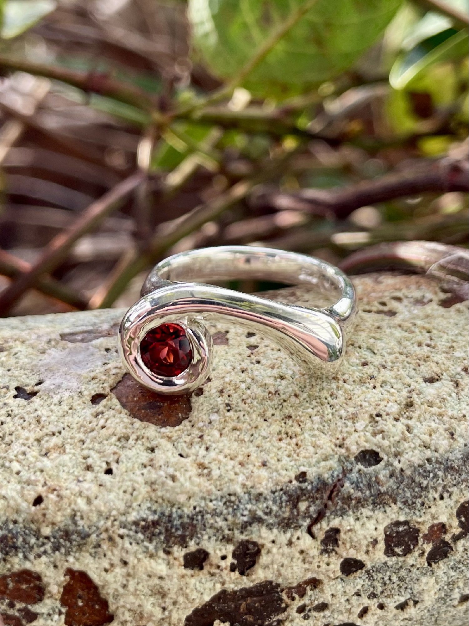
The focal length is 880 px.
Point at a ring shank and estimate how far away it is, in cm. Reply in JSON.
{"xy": [257, 270], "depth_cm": 10.5}
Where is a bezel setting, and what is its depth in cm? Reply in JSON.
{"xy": [150, 322], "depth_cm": 8.1}
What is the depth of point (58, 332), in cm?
9.2
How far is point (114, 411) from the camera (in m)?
0.08
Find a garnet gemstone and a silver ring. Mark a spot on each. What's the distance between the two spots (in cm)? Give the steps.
Garnet gemstone: pixel (166, 350), depth ≈ 8.3 cm
Silver ring: pixel (192, 303), depth ≈ 8.0 cm
Offset across the image ≈ 0.5 cm
Depth offset = 8.3 − 8.0 = 0.3 cm
Total distance = √(offset across the image² + depth offset²) = √(0.5² + 0.3²) = 0.6 cm
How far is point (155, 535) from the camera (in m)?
0.07
